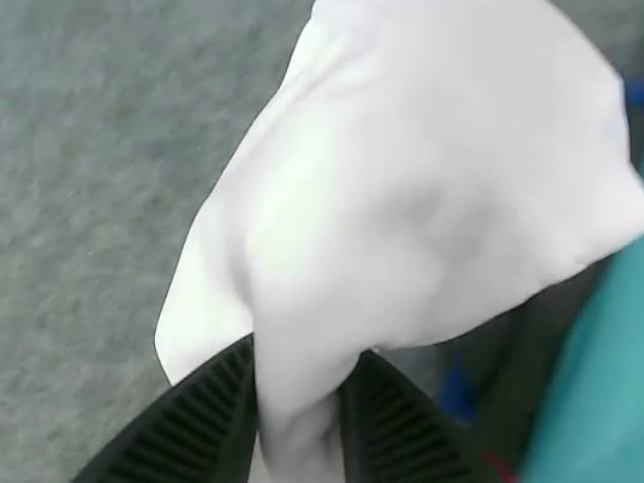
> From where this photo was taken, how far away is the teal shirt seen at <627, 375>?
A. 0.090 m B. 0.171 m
B
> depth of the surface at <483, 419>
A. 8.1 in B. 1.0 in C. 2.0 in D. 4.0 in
A
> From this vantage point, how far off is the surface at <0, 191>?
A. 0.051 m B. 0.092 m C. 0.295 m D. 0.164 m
C
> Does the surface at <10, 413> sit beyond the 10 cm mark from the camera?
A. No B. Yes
B
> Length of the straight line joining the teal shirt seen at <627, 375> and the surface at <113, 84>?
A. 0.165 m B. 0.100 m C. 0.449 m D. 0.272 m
D
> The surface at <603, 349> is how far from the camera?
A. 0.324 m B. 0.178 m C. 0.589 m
B
